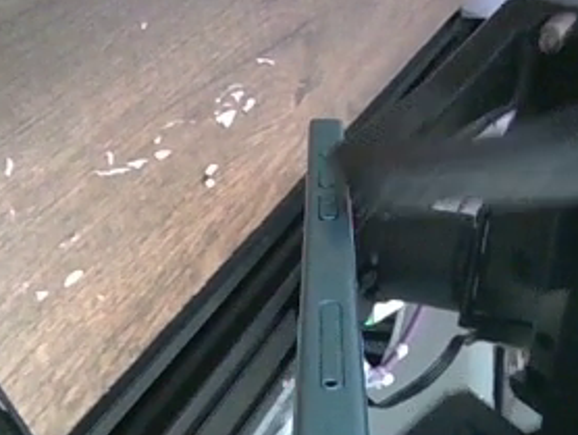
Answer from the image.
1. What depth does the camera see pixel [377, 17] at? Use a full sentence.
In this image, the depth of pixel [377, 17] is roughly 19.9 inches.
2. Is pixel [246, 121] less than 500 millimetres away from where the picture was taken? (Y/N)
Y.
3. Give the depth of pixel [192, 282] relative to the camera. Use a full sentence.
Pixel [192, 282] lies at roughly 14.3 inches from the camera.
